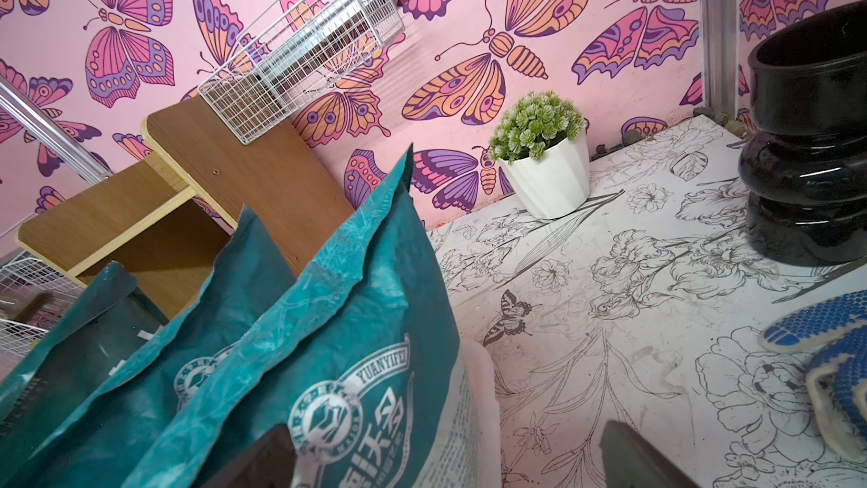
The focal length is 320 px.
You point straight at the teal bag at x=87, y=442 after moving 15.0 cm left and 3.4 cm down.
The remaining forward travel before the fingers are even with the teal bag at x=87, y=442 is 2.3 cm.
